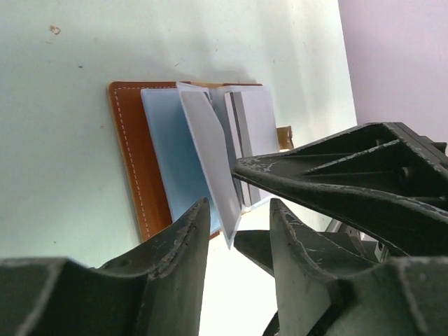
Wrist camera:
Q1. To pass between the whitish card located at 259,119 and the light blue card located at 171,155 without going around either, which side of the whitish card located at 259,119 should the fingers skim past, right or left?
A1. left

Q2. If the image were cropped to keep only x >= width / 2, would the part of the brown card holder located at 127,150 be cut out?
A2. yes

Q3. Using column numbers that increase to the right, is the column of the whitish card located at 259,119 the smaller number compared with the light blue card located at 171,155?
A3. no

